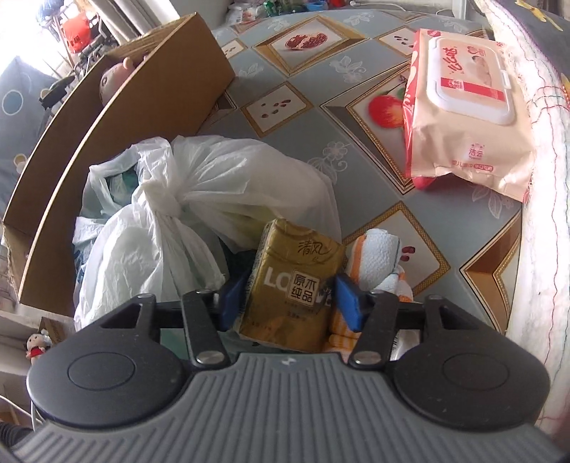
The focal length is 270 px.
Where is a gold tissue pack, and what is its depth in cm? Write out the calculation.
Location: (292, 285)
Opposite edges: (279, 347), (305, 227)
Apparent span = √((305 − 279)² + (347 − 227)²) = 123 px
True span ≈ 6.6 cm
Depth = focal length × true span ÷ apparent span = 270 × 6.6 ÷ 123 = 14.5 cm
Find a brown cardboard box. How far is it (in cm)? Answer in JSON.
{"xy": [150, 106], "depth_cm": 24.4}
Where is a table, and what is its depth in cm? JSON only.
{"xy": [356, 171], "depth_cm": 23.3}
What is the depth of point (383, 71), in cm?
27.5
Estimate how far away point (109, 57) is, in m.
0.36
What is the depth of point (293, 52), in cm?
34.3
